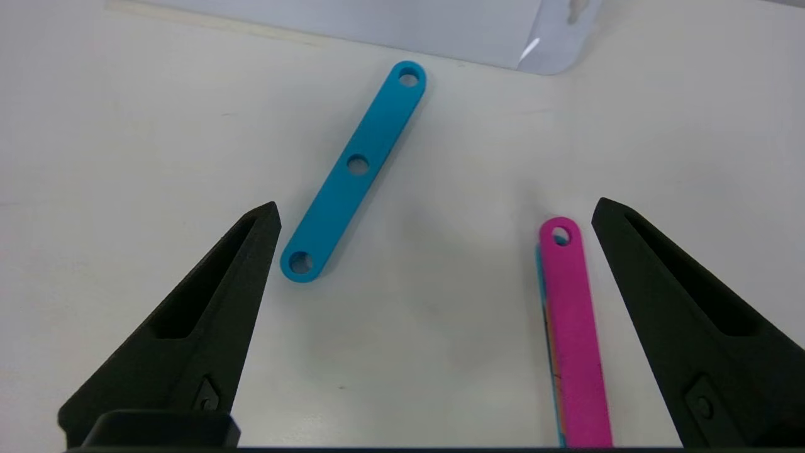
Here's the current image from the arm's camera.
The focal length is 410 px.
For a 1.7 inches opening, is the blue strip at pixel (331, 211) narrow enough? Yes or no? -> yes
How long is the blue strip at pixel (331, 211) at its longest point? Report lengths in inches. Round it. Spell it out. -> five inches
